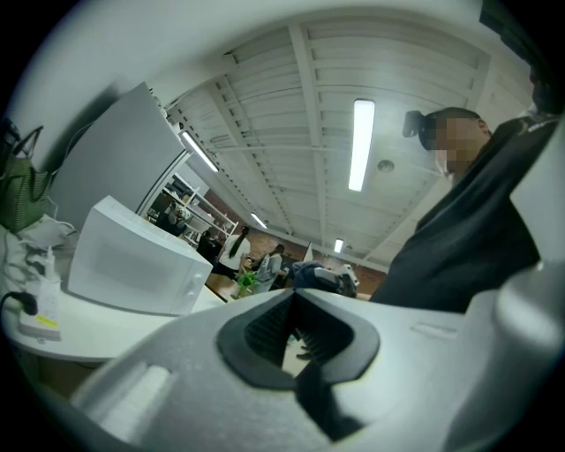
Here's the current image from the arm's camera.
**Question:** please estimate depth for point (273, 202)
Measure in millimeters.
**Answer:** Approx. 3622mm

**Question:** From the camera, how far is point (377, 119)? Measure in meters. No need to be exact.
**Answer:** Approx. 1.04m

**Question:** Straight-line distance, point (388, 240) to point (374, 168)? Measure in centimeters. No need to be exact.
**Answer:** Approx. 221cm

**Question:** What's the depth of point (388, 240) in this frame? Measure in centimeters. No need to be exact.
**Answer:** Approx. 289cm

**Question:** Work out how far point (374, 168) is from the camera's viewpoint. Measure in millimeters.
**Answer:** Approx. 1599mm

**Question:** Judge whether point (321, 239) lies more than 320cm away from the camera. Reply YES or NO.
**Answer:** YES

